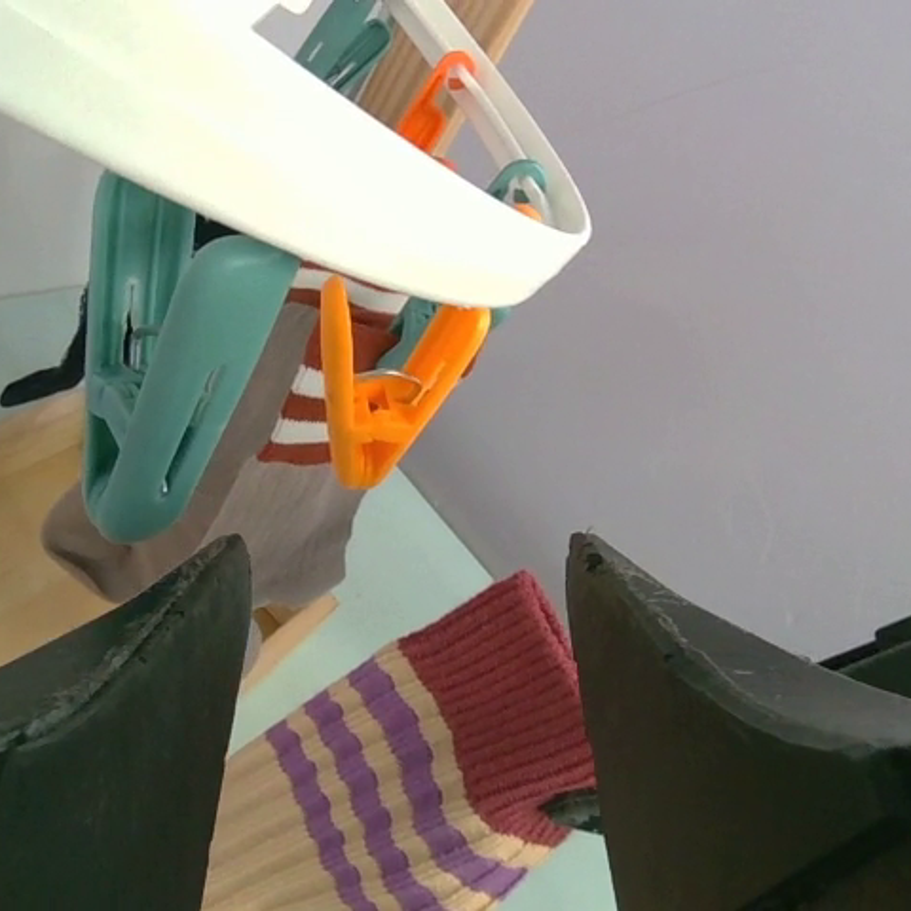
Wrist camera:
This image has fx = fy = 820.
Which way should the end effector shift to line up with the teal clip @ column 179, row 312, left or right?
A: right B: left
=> B
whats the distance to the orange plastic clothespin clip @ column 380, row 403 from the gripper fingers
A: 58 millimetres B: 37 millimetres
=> B
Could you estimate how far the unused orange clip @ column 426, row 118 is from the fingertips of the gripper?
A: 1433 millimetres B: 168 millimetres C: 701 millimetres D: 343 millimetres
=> B
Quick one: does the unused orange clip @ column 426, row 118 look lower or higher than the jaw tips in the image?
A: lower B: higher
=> B
